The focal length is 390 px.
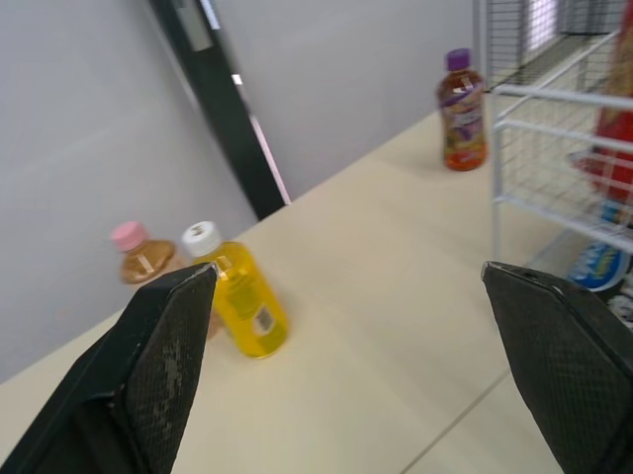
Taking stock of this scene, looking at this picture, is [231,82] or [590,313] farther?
[231,82]

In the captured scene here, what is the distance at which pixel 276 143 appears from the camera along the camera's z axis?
741 millimetres

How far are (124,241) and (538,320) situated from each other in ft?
1.212

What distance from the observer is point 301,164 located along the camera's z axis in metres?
0.790

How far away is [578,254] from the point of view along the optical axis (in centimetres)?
35.9

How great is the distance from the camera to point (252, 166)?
722mm

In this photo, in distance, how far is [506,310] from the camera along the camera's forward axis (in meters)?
0.090

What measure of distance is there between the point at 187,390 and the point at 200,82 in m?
0.617

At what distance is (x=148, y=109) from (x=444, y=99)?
17.33 inches

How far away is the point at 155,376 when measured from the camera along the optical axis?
0.065 meters

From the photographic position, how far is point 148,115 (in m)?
0.604

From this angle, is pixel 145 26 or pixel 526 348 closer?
pixel 526 348

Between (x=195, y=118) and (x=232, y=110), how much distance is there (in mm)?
65

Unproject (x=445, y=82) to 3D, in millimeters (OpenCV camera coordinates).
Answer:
(163, -199, 492)

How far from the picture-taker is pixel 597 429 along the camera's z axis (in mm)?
63

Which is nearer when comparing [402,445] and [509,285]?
[509,285]

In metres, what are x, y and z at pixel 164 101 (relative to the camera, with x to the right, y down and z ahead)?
(-0.242, -0.217, 0.609)
